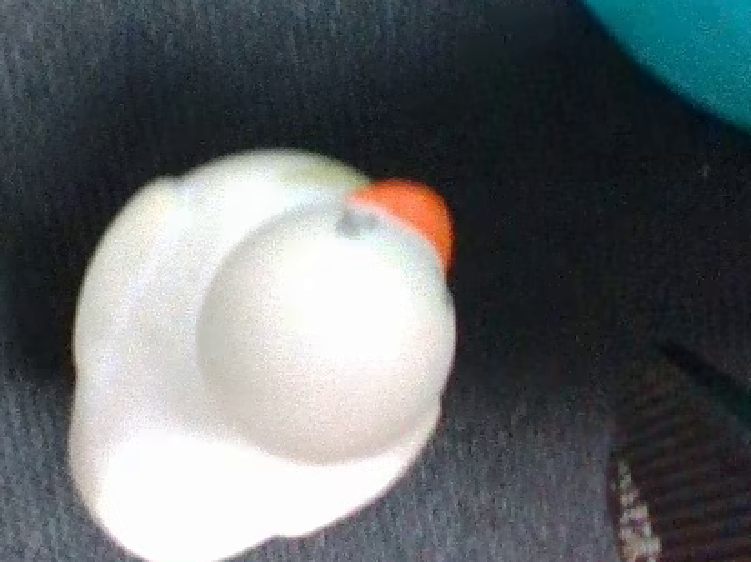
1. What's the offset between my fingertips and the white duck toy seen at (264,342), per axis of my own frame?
0.1 cm left, 1.6 cm up and 0.7 cm back.
